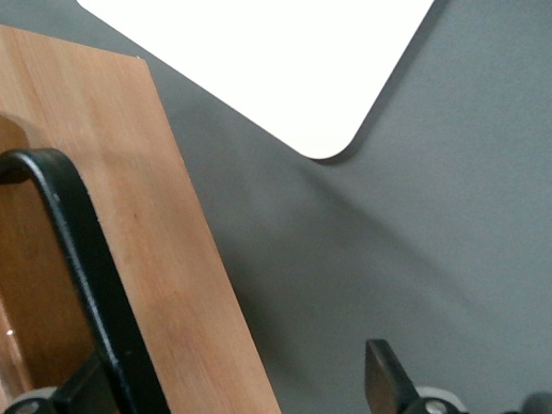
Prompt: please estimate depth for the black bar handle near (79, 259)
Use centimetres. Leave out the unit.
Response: 12.1

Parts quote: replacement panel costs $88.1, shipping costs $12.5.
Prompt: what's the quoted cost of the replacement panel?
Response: $88.1

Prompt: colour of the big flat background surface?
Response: grey

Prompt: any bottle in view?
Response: No, there's no bottle in view.

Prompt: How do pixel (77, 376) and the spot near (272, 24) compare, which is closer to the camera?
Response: pixel (77, 376)

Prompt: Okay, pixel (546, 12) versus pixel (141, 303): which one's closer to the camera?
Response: pixel (141, 303)

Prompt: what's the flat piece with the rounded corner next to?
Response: It's next to the wooden piece.

